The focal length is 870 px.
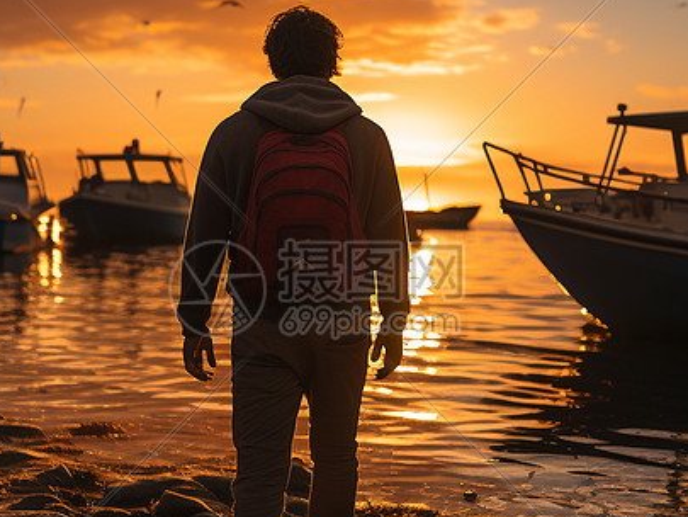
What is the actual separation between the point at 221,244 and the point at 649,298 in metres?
11.5

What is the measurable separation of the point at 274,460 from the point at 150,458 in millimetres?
4082

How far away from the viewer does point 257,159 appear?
3.20 m

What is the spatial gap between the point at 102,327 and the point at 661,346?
31.4 feet

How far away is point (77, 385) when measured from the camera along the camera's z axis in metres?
10.2

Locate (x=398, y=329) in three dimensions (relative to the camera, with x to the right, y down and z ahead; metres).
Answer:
(0.23, 0.30, 3.69)

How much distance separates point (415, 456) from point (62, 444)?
297 centimetres

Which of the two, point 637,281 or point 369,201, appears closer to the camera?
point 369,201

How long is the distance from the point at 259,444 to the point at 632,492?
4.11m

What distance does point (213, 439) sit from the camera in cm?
776

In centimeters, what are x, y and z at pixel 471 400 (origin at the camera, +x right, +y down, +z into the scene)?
(144, 161, 985)

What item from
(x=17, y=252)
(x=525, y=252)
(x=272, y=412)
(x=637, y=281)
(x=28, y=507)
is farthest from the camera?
(x=525, y=252)

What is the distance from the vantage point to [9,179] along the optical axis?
33.8m

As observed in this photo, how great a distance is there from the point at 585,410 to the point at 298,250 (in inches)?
278

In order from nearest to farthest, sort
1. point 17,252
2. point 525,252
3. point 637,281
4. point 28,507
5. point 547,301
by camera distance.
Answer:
point 28,507, point 637,281, point 547,301, point 17,252, point 525,252

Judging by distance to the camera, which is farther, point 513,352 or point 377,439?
point 513,352

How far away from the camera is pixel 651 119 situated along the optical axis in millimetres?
14547

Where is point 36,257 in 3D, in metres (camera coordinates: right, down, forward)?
(-12.32, -0.02, 34.45)

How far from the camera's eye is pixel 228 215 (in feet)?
11.0

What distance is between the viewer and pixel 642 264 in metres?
13.3

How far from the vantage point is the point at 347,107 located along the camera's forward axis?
3.36 meters

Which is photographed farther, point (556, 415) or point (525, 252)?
point (525, 252)

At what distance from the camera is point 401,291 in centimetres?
368
